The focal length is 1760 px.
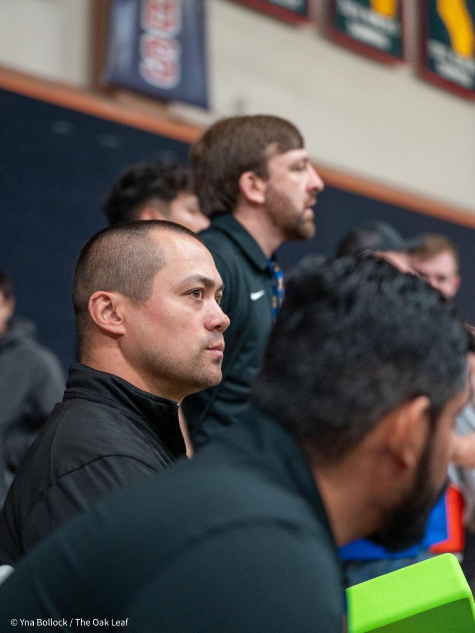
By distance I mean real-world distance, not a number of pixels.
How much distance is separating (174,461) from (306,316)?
1.17 meters

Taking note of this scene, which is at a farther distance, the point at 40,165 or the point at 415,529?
the point at 40,165

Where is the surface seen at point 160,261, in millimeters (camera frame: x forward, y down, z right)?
(3340, -104, -147)

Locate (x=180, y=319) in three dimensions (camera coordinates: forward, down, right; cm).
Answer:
(328, 1, -11)

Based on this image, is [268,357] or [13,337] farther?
[13,337]

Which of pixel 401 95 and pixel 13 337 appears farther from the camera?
pixel 401 95

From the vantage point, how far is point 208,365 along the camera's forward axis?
10.7 ft

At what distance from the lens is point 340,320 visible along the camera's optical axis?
1.77m

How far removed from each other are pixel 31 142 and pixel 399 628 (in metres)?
6.05

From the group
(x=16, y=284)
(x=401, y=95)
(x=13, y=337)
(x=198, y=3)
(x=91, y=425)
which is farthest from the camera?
(x=401, y=95)

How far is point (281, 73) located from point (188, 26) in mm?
1215

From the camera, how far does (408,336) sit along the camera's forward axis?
5.73 feet

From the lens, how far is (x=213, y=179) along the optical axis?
475 cm

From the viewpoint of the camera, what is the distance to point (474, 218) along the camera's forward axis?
39.7 ft

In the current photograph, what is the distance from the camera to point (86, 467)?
2.46 meters

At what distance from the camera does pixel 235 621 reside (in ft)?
4.94

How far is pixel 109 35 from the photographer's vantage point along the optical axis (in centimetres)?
871

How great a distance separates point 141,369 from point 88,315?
165 millimetres

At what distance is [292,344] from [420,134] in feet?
33.9

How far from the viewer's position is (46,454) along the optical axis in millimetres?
2533

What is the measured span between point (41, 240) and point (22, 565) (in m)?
6.30

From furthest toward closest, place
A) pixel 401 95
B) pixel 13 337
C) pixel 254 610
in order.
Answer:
pixel 401 95
pixel 13 337
pixel 254 610

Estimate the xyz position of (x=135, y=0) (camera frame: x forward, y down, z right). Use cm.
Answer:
(891, -160, -51)
